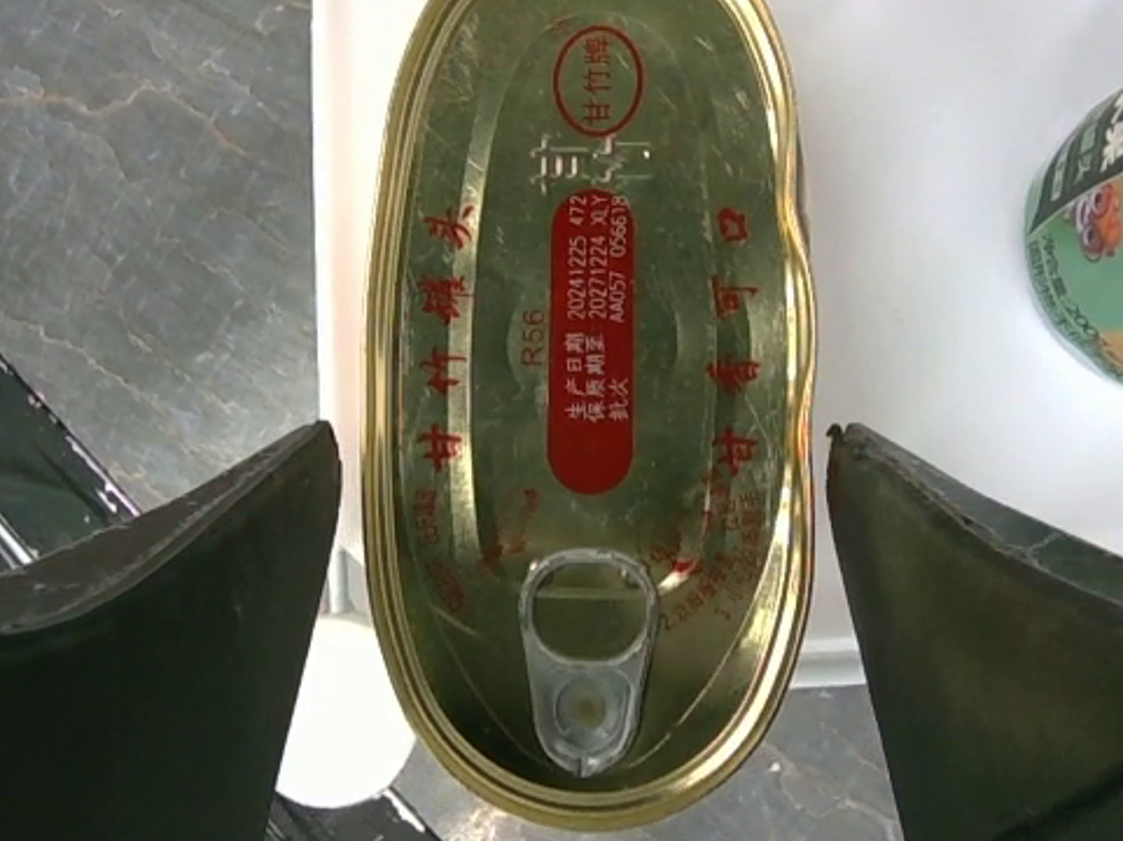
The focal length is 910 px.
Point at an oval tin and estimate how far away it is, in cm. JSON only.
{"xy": [587, 498], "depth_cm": 14.2}
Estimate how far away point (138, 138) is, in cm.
53.1
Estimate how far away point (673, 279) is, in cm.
14.5
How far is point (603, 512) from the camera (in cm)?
14.1
